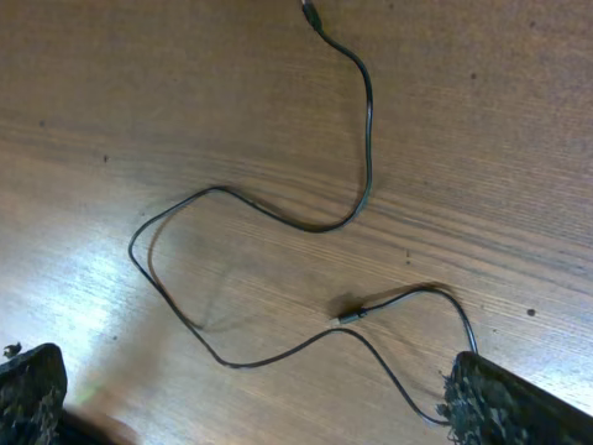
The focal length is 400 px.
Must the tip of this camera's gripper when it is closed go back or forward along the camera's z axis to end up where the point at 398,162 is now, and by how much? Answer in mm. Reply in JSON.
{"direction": "forward", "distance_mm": 189}

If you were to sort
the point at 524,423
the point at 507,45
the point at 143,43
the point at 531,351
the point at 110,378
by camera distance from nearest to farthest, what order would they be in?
the point at 524,423
the point at 507,45
the point at 531,351
the point at 143,43
the point at 110,378

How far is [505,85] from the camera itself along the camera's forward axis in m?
0.26

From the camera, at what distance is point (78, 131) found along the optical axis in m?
0.37

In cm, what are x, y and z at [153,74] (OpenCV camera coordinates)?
(-12.1, -12.5, 33.0)

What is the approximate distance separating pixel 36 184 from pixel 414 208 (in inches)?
14.79

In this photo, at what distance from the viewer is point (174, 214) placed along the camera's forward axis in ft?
1.15

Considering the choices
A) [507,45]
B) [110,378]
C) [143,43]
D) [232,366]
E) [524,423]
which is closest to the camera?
[524,423]

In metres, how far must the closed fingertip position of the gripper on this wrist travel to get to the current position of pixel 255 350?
0.27

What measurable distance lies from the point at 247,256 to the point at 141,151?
13.5 centimetres

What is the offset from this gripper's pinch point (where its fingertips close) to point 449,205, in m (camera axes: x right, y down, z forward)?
(0.110, -0.046, 0.185)

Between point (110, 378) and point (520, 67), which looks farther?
point (110, 378)

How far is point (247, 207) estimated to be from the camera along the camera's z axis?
327 millimetres

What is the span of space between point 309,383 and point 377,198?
0.17 metres

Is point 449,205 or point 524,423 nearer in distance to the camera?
point 524,423

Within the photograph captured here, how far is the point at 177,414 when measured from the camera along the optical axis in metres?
0.40

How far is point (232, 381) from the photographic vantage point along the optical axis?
367 mm

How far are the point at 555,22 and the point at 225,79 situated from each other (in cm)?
21.5

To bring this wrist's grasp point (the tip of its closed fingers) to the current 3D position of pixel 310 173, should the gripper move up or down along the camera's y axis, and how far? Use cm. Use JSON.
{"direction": "up", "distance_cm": 7.1}

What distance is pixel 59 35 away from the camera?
1.158ft

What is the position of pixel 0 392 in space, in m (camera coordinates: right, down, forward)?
(-0.053, 0.031, 0.067)

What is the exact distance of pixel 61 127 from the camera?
0.37m

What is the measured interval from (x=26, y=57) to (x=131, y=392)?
36.0 cm

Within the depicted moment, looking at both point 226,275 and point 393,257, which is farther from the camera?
point 226,275

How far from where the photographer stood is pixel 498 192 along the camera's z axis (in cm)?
26.8

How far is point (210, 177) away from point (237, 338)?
0.475 ft

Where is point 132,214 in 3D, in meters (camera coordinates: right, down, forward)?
(-0.155, -0.008, 0.367)
